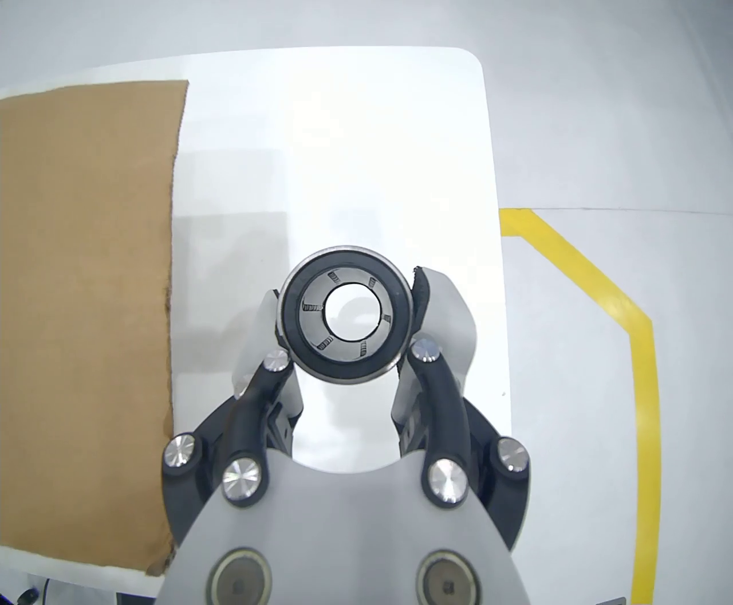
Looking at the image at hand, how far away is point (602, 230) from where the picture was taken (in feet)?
2.93

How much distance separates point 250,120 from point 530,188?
970mm

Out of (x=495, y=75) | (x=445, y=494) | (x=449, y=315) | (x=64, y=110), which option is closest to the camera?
(x=445, y=494)

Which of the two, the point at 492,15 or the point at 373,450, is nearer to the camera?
the point at 373,450

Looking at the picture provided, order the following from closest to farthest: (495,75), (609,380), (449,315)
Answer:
(449,315)
(609,380)
(495,75)

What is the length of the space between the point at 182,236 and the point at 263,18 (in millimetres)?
1289

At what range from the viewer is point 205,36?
1.00m

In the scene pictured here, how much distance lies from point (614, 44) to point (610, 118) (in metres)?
0.41

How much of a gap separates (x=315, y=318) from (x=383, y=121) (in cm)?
27.2

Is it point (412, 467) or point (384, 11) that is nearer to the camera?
point (412, 467)

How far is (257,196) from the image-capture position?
284 millimetres

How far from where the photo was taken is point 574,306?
33.96 inches

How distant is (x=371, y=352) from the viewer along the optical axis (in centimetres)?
10.1

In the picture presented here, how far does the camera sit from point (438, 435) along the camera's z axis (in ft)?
0.22

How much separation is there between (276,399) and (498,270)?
0.26 meters

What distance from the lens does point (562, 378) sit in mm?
838

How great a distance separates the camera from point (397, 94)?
0.29m

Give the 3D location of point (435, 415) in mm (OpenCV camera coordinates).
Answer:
(21, 33, 71)

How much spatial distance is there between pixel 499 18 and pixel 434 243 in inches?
54.14

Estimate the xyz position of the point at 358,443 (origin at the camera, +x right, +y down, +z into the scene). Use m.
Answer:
(0.002, 0.149, 0.262)

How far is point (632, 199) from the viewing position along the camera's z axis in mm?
908

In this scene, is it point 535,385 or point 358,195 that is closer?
point 358,195

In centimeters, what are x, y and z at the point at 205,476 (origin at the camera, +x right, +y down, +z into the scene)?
(-3.9, 4.8, 6.8)
